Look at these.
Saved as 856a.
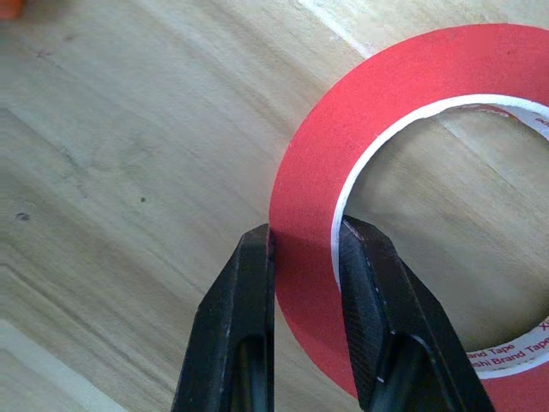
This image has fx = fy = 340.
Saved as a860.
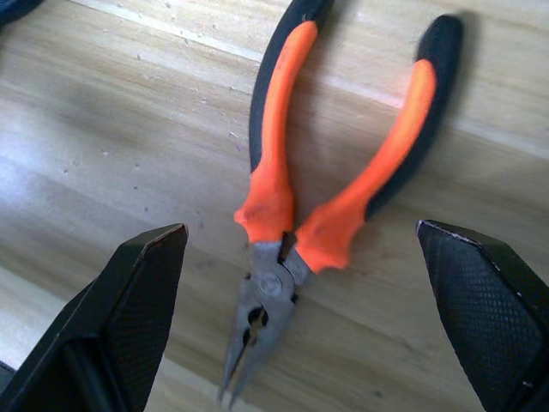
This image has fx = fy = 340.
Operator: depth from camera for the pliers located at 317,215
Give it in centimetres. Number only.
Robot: 11.8
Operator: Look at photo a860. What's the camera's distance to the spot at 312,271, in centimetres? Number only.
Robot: 13.0
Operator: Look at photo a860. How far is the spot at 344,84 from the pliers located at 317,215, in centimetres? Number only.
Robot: 4.8
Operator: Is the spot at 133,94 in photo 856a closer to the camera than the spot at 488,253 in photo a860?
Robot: No.
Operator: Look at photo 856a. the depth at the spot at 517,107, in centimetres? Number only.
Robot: 8.8
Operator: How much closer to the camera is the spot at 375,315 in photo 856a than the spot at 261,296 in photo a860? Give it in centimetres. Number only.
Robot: 6.7
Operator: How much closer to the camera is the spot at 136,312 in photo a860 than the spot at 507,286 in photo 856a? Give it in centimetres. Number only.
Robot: 4.0
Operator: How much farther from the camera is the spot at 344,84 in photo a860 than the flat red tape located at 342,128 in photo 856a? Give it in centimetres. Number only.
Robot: 3.1
